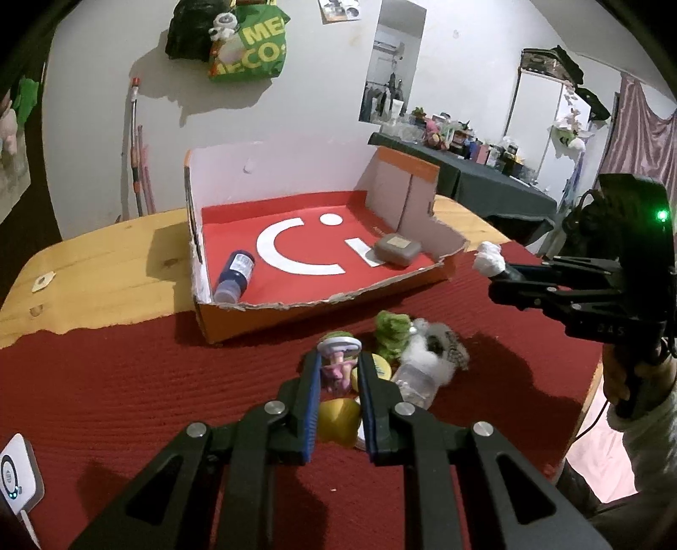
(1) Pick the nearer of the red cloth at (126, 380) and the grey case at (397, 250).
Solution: The red cloth.
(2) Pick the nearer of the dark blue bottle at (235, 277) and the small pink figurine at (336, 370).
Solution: The small pink figurine.
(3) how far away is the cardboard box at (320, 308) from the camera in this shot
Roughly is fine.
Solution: ~20 centimeters.
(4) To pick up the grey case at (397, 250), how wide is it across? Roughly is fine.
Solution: ~5 centimeters.
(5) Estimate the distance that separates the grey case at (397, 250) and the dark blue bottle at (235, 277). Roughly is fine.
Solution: ~18 centimeters.
